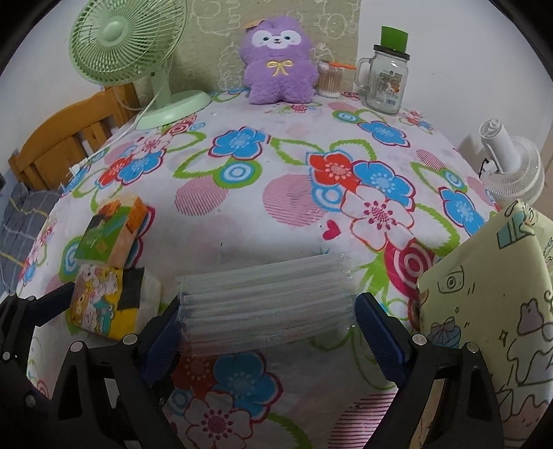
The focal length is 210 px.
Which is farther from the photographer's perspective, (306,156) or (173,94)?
(173,94)

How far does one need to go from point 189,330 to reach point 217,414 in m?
0.056

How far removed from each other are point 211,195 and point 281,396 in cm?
16.7

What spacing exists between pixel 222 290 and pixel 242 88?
19.31 inches

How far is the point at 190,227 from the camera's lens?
16.4cm

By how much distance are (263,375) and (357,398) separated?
0.186 feet

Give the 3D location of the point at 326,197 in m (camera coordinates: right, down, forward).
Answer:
(0.045, -0.034, 0.180)

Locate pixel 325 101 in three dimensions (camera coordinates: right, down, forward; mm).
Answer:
(97, -260, 341)

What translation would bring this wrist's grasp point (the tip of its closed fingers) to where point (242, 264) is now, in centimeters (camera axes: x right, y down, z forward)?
(-2.3, -1.8, 1.5)

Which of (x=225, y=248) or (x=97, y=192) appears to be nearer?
(x=225, y=248)

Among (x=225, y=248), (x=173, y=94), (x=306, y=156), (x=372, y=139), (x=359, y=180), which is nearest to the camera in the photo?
(x=225, y=248)

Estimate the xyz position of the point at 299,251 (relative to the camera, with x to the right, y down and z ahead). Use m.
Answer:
(0.017, 0.010, 0.149)

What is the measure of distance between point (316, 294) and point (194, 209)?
12.8 centimetres

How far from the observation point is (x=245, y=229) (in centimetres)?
16.2

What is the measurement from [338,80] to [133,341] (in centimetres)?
48.1

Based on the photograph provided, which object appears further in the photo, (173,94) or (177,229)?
(173,94)

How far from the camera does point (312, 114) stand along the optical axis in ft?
0.968

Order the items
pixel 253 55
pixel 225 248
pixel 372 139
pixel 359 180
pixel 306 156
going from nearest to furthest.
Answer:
pixel 225 248 → pixel 359 180 → pixel 306 156 → pixel 372 139 → pixel 253 55

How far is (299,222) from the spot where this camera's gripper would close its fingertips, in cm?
6.2

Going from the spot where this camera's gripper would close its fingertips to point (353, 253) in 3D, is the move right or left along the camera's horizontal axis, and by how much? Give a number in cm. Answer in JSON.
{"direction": "right", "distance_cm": 5.5}

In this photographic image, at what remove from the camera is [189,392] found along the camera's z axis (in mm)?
92

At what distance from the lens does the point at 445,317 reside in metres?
0.080

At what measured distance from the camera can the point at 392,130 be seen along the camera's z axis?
0.276m

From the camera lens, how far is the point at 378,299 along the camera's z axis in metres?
0.125

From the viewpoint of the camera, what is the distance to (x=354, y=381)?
9.5 cm

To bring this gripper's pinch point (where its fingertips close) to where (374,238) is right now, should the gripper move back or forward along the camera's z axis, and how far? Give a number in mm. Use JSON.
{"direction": "forward", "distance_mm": 24}

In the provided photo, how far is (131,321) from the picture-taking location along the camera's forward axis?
0.095 metres
